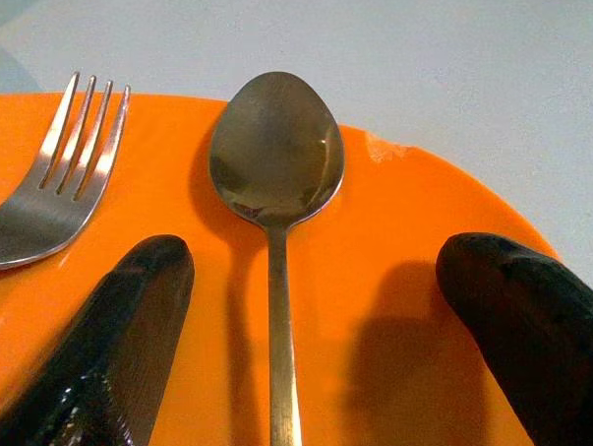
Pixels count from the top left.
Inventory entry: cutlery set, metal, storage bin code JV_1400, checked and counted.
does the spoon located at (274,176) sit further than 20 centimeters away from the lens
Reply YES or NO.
NO
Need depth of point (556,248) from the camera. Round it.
roughly 11 centimeters
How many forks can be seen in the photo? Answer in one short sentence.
There is one fork.
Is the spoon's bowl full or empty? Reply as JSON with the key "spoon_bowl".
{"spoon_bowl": "empty"}
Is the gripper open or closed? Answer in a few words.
The gripper is open.
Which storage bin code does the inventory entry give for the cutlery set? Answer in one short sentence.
The storage bin code is JV_1400.
